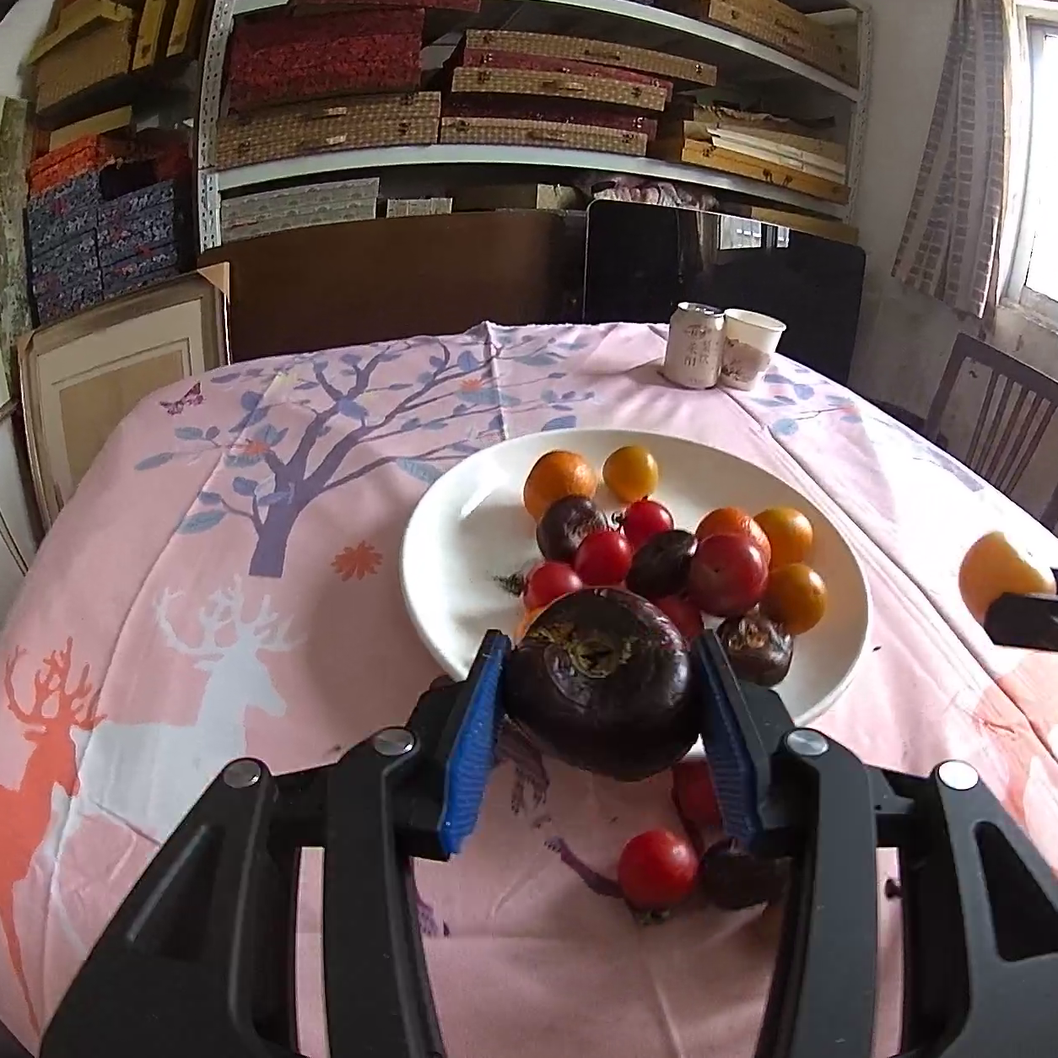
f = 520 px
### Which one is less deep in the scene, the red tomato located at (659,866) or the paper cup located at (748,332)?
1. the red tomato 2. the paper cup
1. the red tomato

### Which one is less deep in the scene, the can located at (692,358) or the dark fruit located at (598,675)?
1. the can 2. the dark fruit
2. the dark fruit

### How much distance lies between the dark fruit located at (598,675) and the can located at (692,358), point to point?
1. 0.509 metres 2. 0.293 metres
1. 0.509 metres

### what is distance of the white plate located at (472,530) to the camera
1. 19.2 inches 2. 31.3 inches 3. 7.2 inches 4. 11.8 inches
4. 11.8 inches

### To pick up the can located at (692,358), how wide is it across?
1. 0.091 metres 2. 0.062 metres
2. 0.062 metres

